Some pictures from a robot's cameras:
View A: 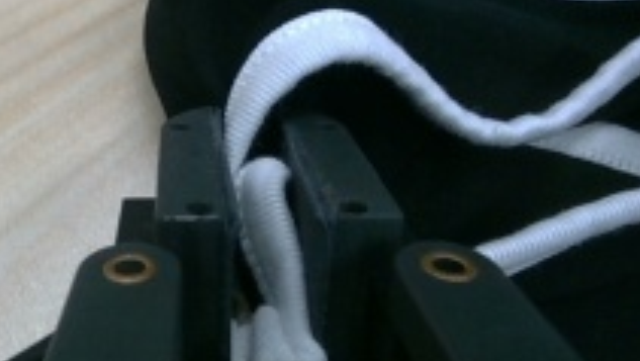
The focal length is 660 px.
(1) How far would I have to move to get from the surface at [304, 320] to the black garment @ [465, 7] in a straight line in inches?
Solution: As the crow flies, the surface at [304, 320] to the black garment @ [465, 7] is 3.3in.
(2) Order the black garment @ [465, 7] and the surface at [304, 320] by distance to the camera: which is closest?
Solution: Of the black garment @ [465, 7] and the surface at [304, 320], the one in front from the camera's view is the surface at [304, 320].
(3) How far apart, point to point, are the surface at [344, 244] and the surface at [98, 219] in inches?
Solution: The straight-line distance between the surface at [344, 244] and the surface at [98, 219] is 2.1in.
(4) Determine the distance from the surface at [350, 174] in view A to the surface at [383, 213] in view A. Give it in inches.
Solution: Straight-line distance, the surface at [350, 174] in view A to the surface at [383, 213] in view A: 0.4in.
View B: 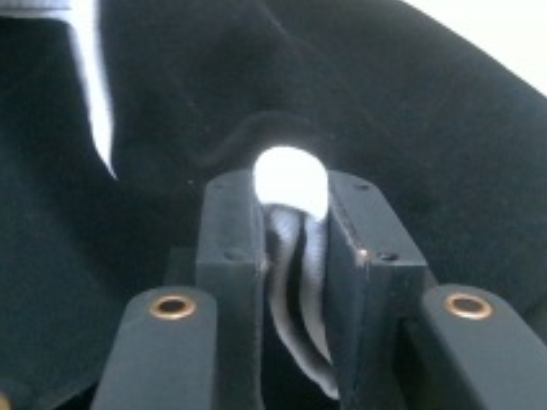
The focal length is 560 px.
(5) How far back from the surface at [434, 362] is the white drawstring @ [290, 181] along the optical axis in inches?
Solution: The offset in depth of the white drawstring @ [290, 181] relative to the surface at [434, 362] is 1.2in.
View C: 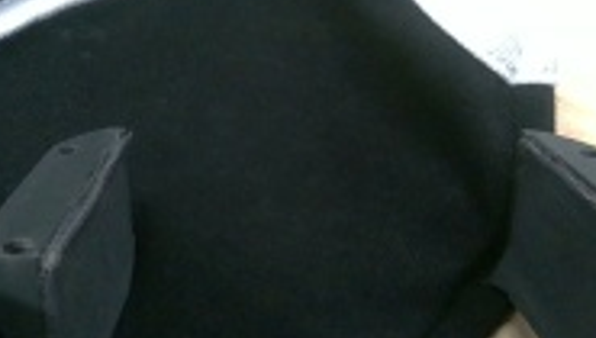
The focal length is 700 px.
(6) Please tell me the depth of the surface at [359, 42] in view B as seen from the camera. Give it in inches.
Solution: The surface at [359, 42] in view B has a depth from the camera of 8.3in.
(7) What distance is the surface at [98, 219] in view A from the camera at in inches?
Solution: Along the camera's viewing axis, the surface at [98, 219] in view A is 4.4in out.
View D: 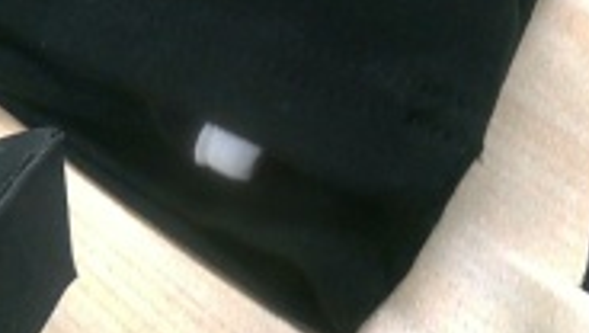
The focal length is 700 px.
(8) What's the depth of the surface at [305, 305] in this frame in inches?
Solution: The surface at [305, 305] has a depth from the camera of 4.9in.
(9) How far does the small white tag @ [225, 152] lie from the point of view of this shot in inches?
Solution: The depth of the small white tag @ [225, 152] is 4.8in.
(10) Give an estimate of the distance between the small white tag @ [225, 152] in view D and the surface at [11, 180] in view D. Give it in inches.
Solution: Straight-line distance, the small white tag @ [225, 152] in view D to the surface at [11, 180] in view D: 2.0in.
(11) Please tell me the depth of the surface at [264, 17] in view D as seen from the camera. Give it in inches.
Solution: From the lens, the surface at [264, 17] in view D is about 5.1in away.
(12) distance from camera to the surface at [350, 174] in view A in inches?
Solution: The surface at [350, 174] in view A is at a depth of 3.5in.
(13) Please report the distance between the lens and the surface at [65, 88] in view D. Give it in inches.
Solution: The picture puts the surface at [65, 88] in view D at a depth of 5.4in.
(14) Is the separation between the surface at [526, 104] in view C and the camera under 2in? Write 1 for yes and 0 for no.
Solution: 0
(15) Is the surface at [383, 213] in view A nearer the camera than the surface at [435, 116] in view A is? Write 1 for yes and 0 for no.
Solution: 1
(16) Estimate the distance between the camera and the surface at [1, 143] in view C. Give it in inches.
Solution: The range from the camera to the surface at [1, 143] in view C is 4.4in.
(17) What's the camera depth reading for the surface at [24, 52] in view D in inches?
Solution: The surface at [24, 52] in view D has a depth from the camera of 5.5in.
